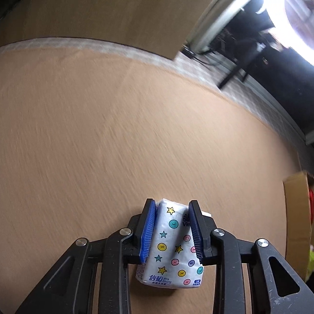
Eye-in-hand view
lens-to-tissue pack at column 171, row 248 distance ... 9.3 centimeters
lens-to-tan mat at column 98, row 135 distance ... 12.8 centimeters
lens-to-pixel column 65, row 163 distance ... 10.8 centimeters
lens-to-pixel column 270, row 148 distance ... 25.2 centimeters
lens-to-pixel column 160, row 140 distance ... 15.0 centimeters
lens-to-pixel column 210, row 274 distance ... 11.0 centimeters
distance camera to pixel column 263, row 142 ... 24.3 centimeters
